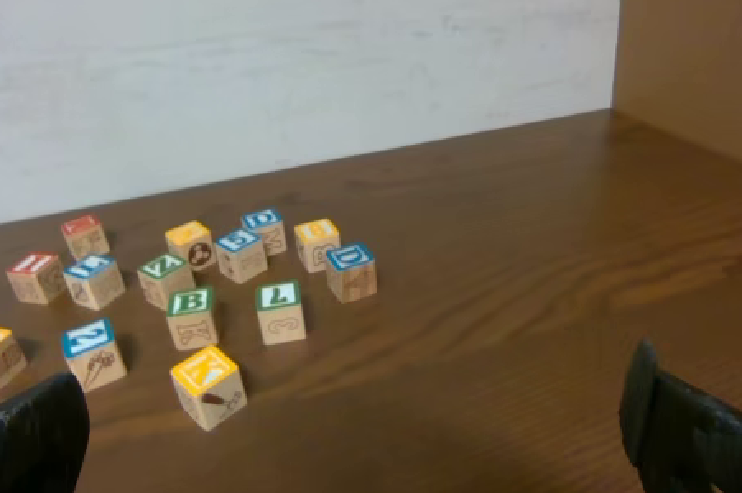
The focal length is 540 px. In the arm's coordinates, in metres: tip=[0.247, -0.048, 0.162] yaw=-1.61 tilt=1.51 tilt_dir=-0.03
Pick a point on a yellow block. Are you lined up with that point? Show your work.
Yellow block: at (209, 365)
Where the gripper would land if lowered straight down: below the picture
Gap right in the picture ≈ -0.098 m
Gap up in the picture ≈ 0.169 m
Picture right, in the arm's axes = (cos(yaw), sin(yaw)) = (cos(-1.61), sin(-1.61)) = (-0.039, -0.999)
Picture up, in the arm's axes = (-sin(yaw), cos(yaw)) = (0.999, -0.039)
Move = gap right × picture right + gap up × picture up = -0.098 × (-0.039, -0.999) + 0.169 × (0.999, -0.039) = (0.173, 0.091) m
Goal = tip + move = (0.247, -0.048) + (0.173, 0.091) = (0.420, 0.043) m
Length of the move = √(0.173² + 0.091²) = 0.195 m
Lined up (within 0.02 m)? 0.195 ≥ 0.02, so no
